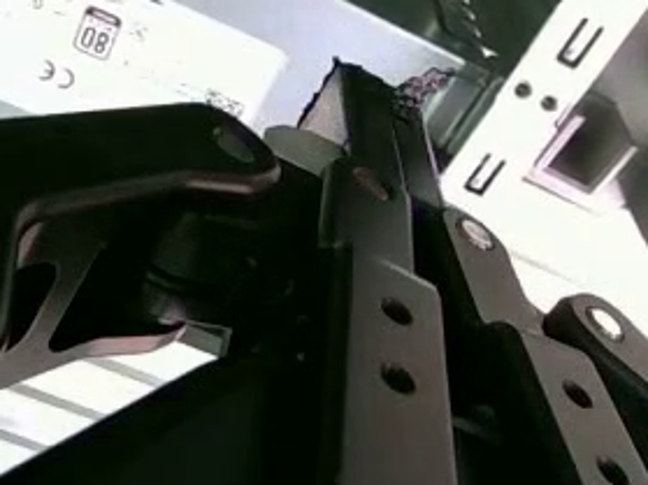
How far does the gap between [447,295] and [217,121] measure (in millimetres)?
36

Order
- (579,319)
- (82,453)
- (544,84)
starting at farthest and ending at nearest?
(544,84) > (579,319) > (82,453)

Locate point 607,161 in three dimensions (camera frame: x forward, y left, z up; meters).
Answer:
(0.362, -0.111, 0.032)

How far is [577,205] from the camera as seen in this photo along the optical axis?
16.81 inches

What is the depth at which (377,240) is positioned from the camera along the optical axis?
10.8 cm

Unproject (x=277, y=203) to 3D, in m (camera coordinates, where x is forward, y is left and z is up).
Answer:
(0.114, 0.006, 0.005)

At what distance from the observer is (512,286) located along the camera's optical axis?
11.8 centimetres

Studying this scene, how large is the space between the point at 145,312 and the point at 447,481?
0.046 metres

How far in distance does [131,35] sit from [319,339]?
0.143 m

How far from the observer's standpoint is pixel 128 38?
21.2 cm

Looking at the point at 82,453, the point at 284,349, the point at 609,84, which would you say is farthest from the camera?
the point at 609,84

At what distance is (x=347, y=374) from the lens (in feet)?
0.263

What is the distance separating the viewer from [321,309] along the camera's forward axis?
0.092m

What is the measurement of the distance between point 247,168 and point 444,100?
0.118 metres

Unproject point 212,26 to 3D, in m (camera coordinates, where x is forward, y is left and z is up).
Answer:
(0.210, 0.026, 0.050)

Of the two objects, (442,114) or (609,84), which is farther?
(609,84)

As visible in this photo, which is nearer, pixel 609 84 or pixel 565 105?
pixel 565 105

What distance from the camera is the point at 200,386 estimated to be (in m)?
0.085

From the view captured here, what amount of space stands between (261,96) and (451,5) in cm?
6.0

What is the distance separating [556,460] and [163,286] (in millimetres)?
48

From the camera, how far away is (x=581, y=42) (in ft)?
0.641

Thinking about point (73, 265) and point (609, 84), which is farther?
point (609, 84)

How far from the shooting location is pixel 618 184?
41.3cm
